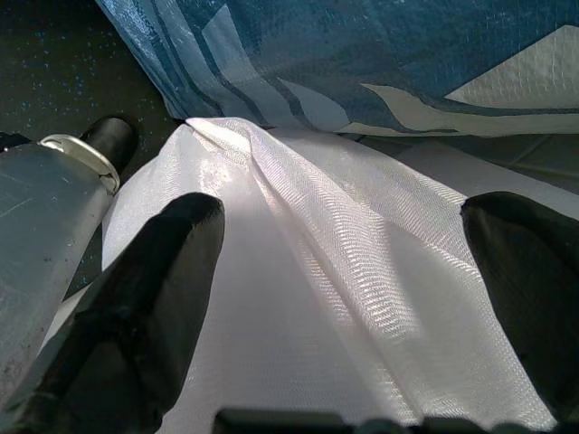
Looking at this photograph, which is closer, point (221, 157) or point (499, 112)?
point (499, 112)

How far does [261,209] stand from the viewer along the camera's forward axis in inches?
8.56

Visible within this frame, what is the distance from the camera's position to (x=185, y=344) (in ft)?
0.24

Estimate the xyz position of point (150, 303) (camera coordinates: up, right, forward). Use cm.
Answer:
(-1.5, -2.3, 6.0)

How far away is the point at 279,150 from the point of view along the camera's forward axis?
0.773 feet

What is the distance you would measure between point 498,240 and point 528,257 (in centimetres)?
1.0

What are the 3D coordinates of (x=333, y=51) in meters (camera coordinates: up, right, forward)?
(0.071, 0.019, 0.159)

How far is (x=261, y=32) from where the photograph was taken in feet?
0.58

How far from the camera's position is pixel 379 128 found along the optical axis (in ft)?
0.68

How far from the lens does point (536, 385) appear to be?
76mm

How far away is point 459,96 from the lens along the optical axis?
0.457ft

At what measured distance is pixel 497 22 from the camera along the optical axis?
11.0cm

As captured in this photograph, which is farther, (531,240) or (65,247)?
(65,247)

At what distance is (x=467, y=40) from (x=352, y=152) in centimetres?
12.7

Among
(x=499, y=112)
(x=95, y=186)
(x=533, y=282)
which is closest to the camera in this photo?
(x=533, y=282)

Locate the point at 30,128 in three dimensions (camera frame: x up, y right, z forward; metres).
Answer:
(0.114, -0.354, 0.494)

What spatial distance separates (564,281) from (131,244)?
3.22 inches

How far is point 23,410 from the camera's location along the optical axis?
0.05 meters

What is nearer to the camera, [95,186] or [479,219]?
[479,219]

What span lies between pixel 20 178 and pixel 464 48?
20.0 cm

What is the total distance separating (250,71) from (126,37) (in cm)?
19.0

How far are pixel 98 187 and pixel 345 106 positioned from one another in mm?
166

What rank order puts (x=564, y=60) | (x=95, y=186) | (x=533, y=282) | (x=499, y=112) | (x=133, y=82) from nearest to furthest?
(x=533, y=282)
(x=564, y=60)
(x=499, y=112)
(x=95, y=186)
(x=133, y=82)
